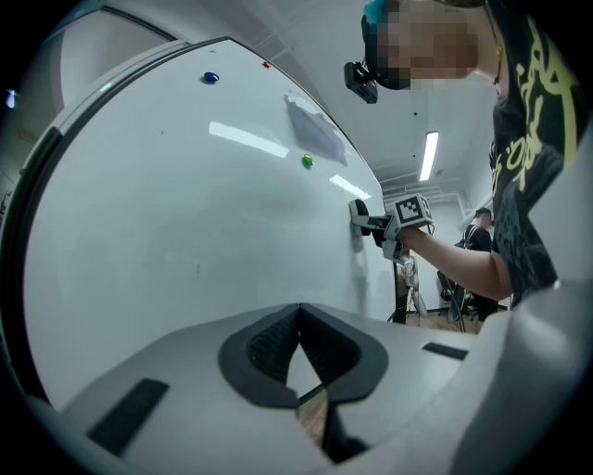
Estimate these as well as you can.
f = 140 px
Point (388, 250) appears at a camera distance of 13.2 inches.
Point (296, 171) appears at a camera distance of 10.2 inches.
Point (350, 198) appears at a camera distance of 17.4 inches.
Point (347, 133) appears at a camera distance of 92.1 inches.
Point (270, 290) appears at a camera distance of 6.5 inches.
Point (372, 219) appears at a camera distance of 14.1 inches.
